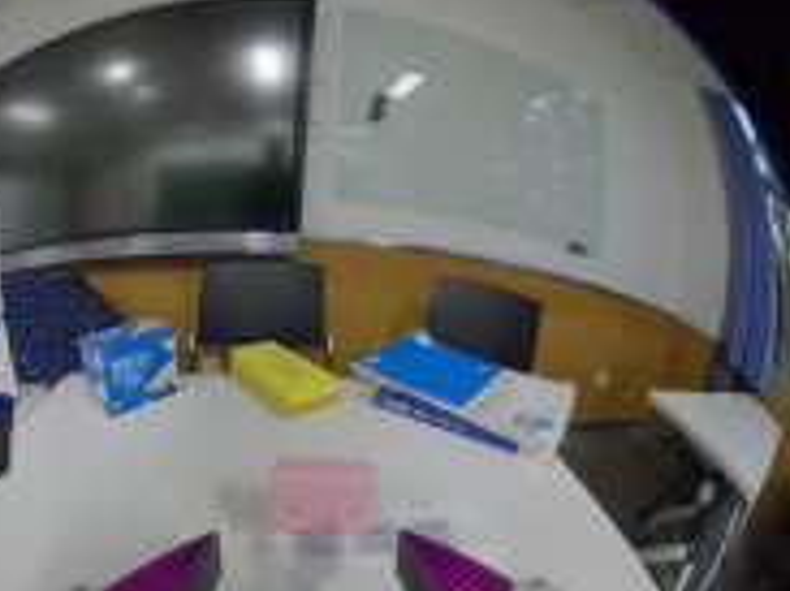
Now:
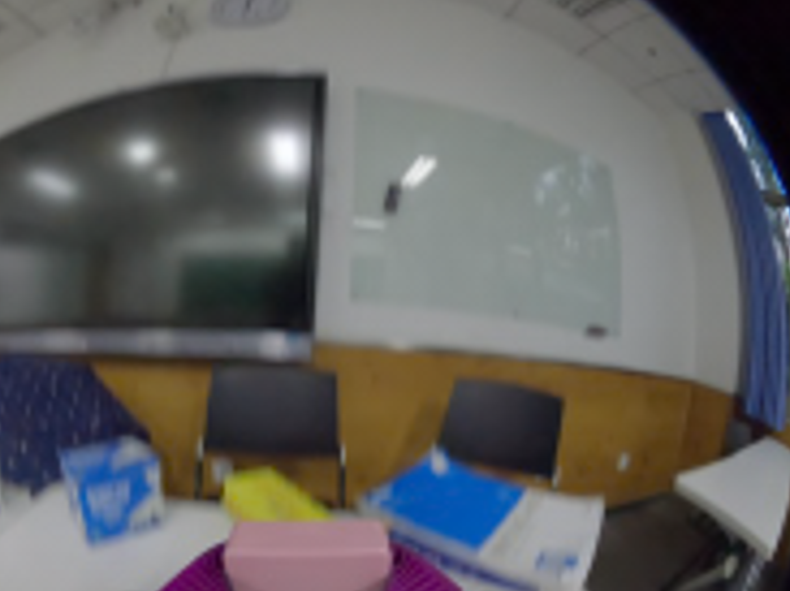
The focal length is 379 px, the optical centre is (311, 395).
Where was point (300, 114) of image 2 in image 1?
[287, 30]
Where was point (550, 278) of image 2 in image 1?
[533, 192]
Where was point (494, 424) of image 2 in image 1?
[474, 321]
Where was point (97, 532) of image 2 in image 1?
[118, 401]
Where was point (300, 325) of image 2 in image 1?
[286, 223]
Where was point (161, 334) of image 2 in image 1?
[148, 239]
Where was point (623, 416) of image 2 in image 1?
[603, 333]
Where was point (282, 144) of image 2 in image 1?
[269, 58]
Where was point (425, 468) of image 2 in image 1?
[410, 340]
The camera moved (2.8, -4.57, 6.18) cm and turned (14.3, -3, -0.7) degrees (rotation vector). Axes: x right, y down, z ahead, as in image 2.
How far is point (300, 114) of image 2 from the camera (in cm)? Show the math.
In image 1: (287, 30)
Lens distortion: too large to triangulate
Depth by eye: about 113.8 cm
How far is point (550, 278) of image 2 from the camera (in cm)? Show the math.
In image 1: (533, 192)
Lens distortion: too large to triangulate
Depth by eye: about 142.5 cm
